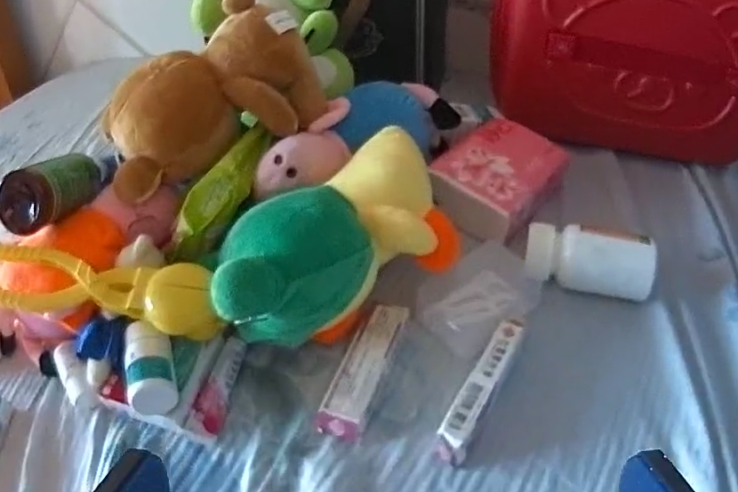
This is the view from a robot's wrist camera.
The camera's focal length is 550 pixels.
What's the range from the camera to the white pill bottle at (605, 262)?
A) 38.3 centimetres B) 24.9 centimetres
A
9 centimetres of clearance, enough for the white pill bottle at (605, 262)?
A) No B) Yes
B
